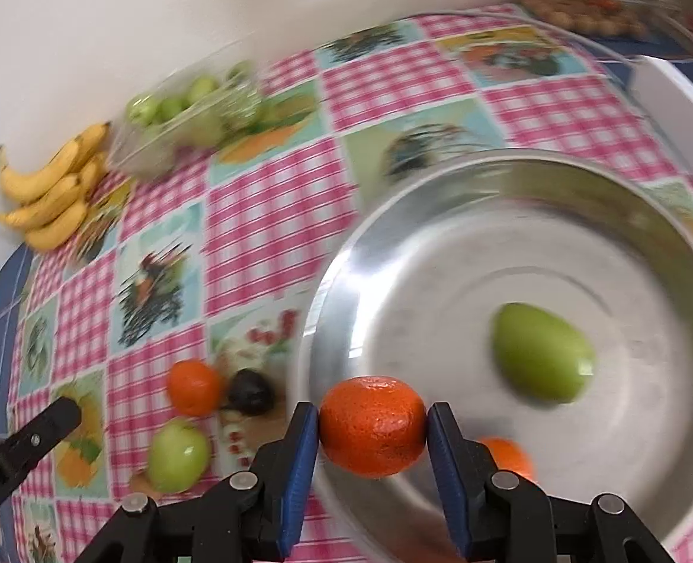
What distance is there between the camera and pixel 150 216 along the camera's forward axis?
0.326m

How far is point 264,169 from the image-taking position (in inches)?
11.54

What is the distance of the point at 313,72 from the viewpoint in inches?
13.85

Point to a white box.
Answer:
(685, 120)

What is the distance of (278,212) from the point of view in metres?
0.267

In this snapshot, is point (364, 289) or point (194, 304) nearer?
point (364, 289)

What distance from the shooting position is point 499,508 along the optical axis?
0.062 m

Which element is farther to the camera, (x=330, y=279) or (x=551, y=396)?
(x=330, y=279)

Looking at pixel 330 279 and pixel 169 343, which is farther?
pixel 169 343

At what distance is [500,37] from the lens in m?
0.294

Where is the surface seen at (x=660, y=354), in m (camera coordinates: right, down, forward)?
(0.170, 0.034, 0.139)

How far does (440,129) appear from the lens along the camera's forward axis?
0.252 meters

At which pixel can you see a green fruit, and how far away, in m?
(542, 353), 0.138 m

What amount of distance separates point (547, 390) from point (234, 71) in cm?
40.6

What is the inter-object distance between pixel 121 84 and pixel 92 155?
11.1 cm

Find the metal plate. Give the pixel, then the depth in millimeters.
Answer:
(667, 244), 142 millimeters

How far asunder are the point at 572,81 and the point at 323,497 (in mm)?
357

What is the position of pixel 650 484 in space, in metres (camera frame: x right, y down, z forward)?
(0.151, 0.097, 0.111)

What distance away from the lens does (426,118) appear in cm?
26.1

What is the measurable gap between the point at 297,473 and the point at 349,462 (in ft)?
0.121
